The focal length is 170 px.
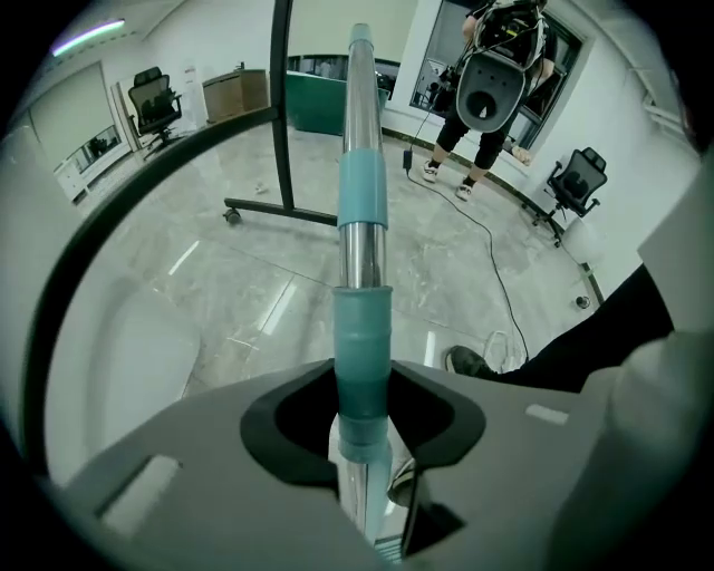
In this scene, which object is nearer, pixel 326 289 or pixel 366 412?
pixel 366 412

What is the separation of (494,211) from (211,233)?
187.6cm

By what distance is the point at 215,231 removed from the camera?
54.6 cm

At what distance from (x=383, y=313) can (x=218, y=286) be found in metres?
0.591

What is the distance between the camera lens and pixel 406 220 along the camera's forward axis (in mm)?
767

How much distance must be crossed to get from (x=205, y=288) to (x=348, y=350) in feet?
1.987

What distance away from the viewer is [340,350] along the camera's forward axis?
0.079 m

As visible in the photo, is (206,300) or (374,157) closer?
(374,157)

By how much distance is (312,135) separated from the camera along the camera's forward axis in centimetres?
129.5

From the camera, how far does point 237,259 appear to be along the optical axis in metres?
0.504

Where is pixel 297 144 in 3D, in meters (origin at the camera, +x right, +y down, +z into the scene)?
(-0.510, -1.129, 1.117)

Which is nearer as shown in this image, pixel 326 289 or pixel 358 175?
pixel 358 175

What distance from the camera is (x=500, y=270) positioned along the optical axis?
733 mm

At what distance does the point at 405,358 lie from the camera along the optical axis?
0.446m

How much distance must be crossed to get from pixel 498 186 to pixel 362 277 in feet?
8.811

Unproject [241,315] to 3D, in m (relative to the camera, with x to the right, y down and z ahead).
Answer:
(-0.339, 0.099, 0.423)

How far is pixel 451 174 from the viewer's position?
1.335 meters
